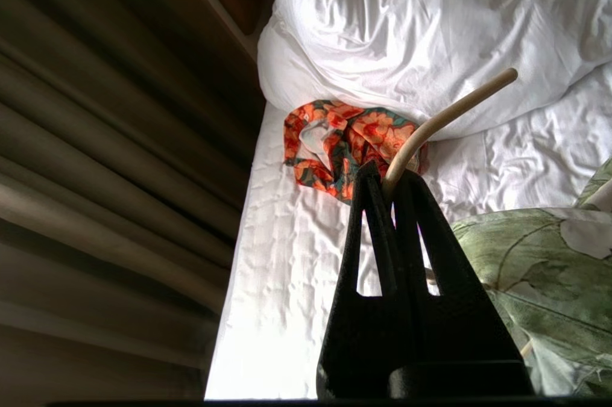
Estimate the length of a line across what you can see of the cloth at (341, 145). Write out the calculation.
Real size ≈ 22.3 cm
Opposite edges: (323, 191), (357, 107)
Size in the image = √((357 − 323)² + (191 − 107)²) = 91 px
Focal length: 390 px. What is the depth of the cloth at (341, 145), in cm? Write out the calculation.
Depth = focal length × real size / size in the image = 390 × 22.3 / 91 = 95.6 cm
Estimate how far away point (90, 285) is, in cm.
137.9
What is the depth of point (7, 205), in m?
1.136
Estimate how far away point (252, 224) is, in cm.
105.8
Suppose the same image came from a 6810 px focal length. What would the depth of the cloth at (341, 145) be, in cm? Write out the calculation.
Depth = focal length × real size / size in the image = 6810 × 22.3 / 91 = 1668.8 cm
